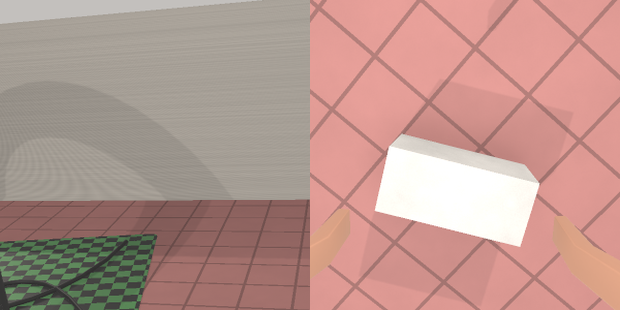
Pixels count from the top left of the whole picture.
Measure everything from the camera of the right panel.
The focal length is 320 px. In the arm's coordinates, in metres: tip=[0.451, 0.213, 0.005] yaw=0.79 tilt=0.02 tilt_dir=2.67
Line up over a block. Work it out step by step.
Block: at (457, 189)
Where the gripper would land: (452, 180)
Offset right in the picture ≈ 0.003 m
Offset up in the picture ≈ -0.006 m
Picture right, in the arm's axes = (cos(yaw), sin(yaw)) = (cos(0.79), sin(0.79)) = (0.704, 0.710)
Picture up, in the arm's axes = (-sin(yaw), cos(yaw)) = (-0.710, 0.704)
Move = offset right × picture right + offset up × picture up = 0.003 × (0.704, 0.710) + (-0.006) × (-0.710, 0.704) = (0.006, -0.002) m
New position = tip + move = (0.451, 0.213) + (0.006, -0.002) = (0.457, 0.211) m
Length of the move = √(0.006² + (-0.002)²) = 0.006 m
Lined up before moving (within 0.02 m)? 0.006 < 0.02, so yes
